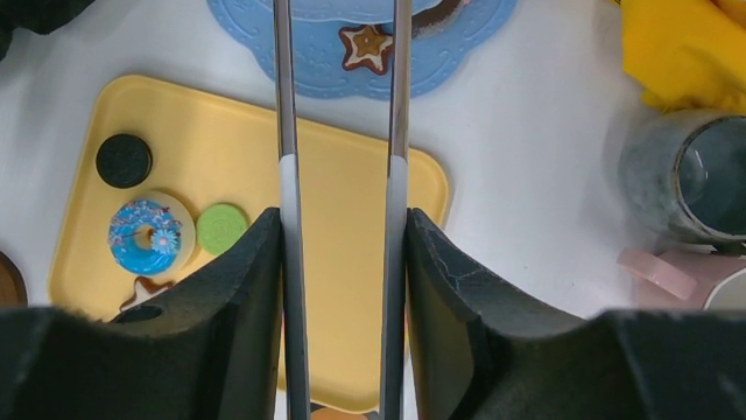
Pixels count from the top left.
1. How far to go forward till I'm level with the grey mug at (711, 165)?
About 158 mm
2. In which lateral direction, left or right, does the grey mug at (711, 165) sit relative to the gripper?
Right
